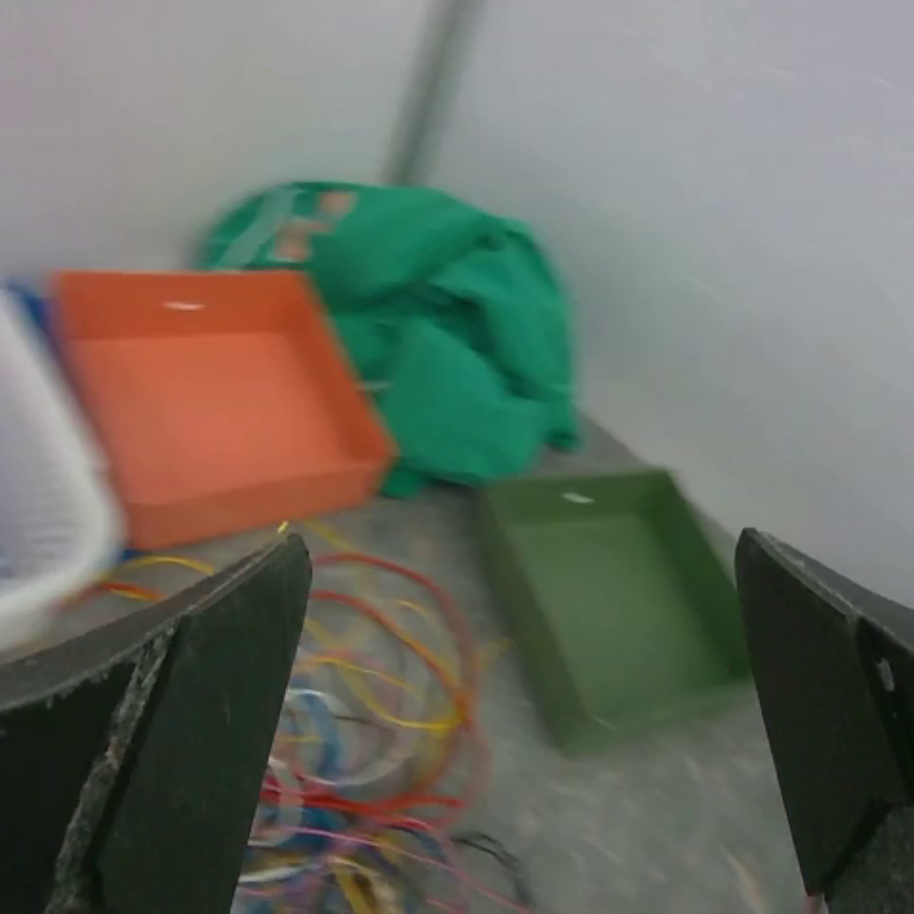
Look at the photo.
Question: Quick one: lateral offset from the jaws to the white basket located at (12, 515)? No need to be exact.
Answer: 27 cm to the left

Question: Going 8 cm along the direction the fingers point: short of the white basket still? (Y/N)
Answer: Y

